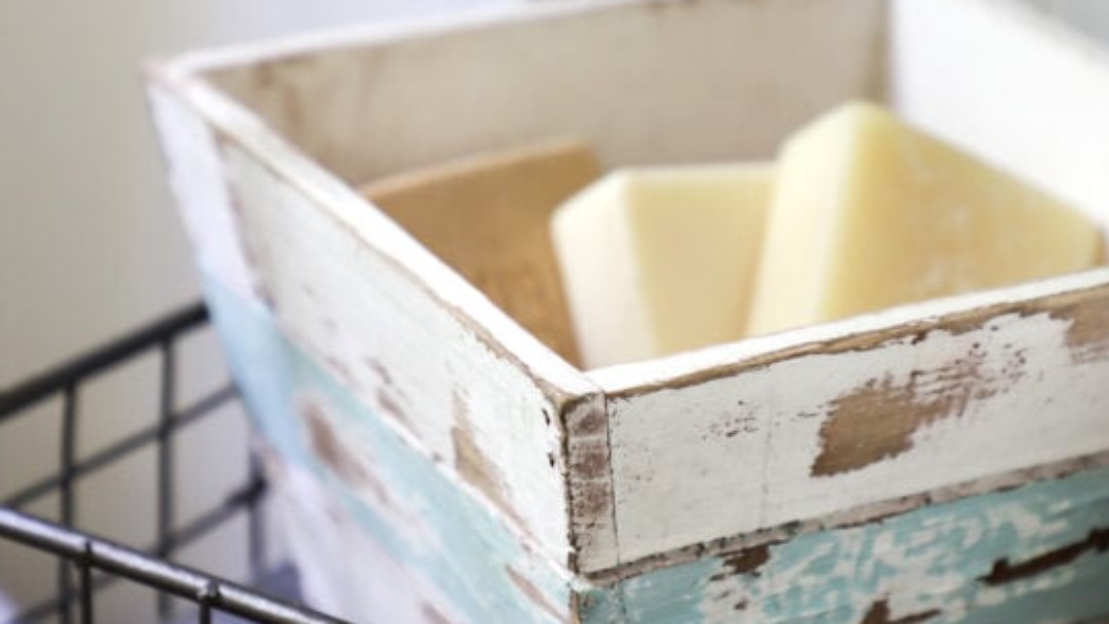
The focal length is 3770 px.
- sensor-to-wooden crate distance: 0.75m
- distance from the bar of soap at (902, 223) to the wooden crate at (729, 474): 0.13m
